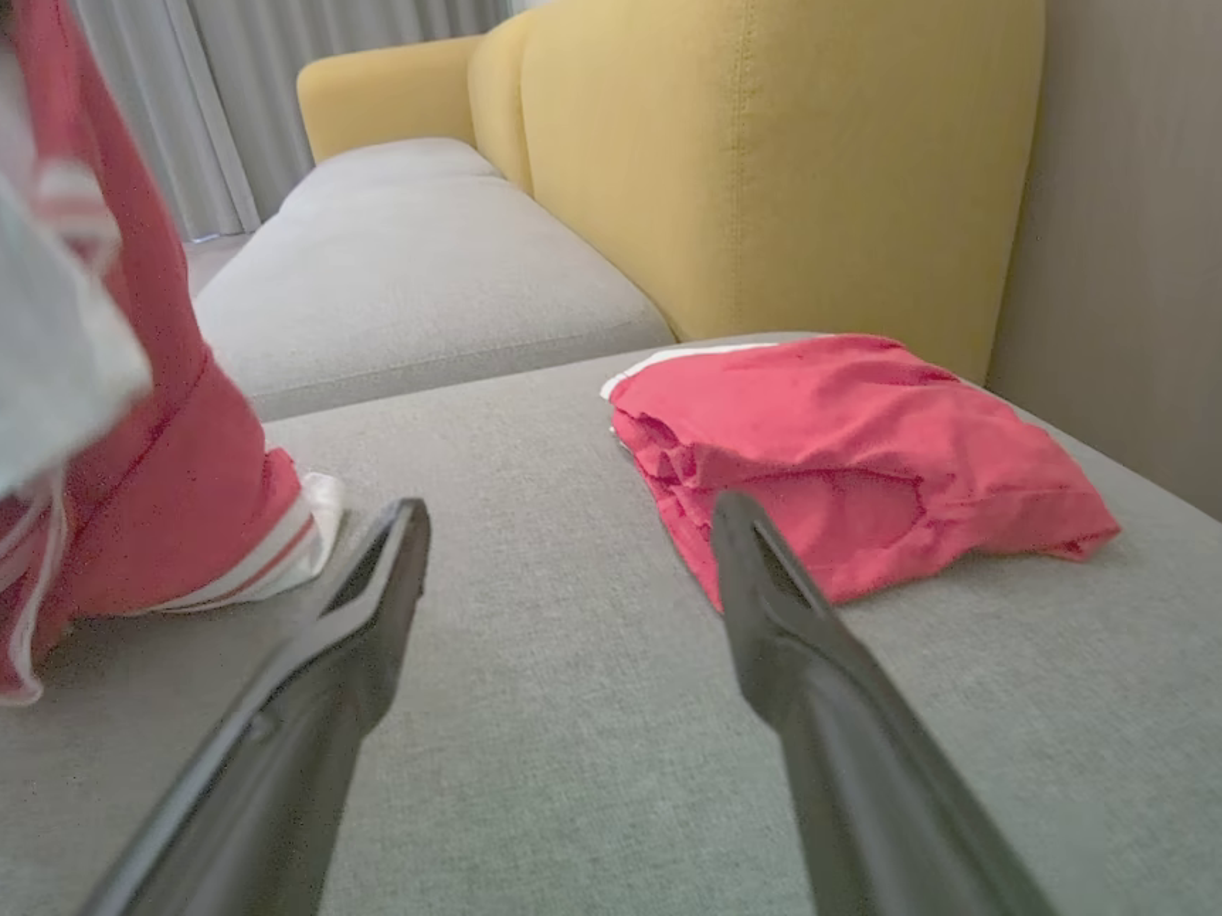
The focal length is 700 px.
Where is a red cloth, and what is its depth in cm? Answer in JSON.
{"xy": [179, 488], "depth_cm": 25.3}
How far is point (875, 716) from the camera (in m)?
0.068
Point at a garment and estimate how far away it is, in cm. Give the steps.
Pixel: (903, 474)
Edge pixels: (648, 486), (1060, 448)
Size in pixels = sqrt((1060 - 648)^2 + (486 - 448)^2) = 414 px
True size ≈ 16.9 cm
Depth = focal length * true size / size in pixels = 700 * 16.9 / 414 = 28.6 cm
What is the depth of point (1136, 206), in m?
0.561
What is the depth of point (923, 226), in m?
0.627
